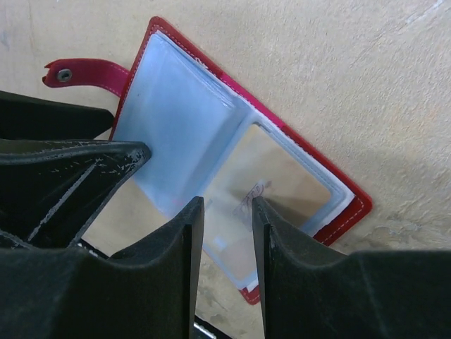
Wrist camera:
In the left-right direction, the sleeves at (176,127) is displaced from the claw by 3.0 centimeters to the left.
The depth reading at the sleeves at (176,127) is 16.3 centimeters.
